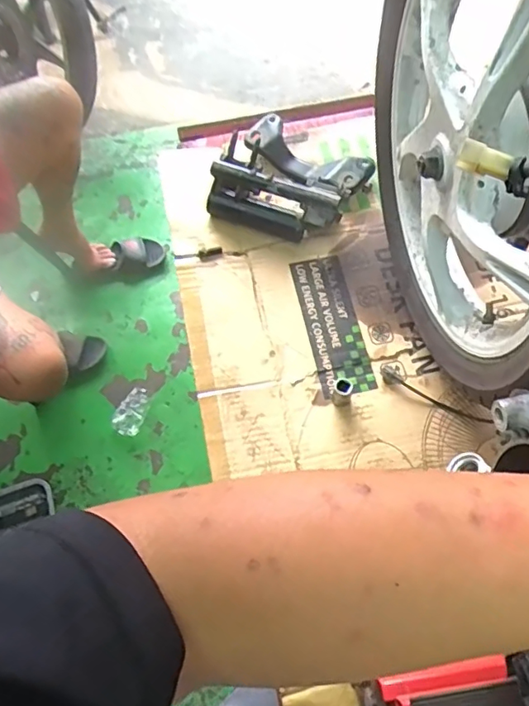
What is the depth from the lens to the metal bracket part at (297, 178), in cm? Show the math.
Edge pixels: (212, 162), (338, 221)
Physical size parallel to the image plane ≈ 19.8 cm
Size in the image = sqrt((338 - 212)^2 + (221 - 162)^2) = 139 px
Focal length ≈ 560 px
Depth = focal length * physical size / size in the image = 560 * 19.8 / 139 = 79.8 cm
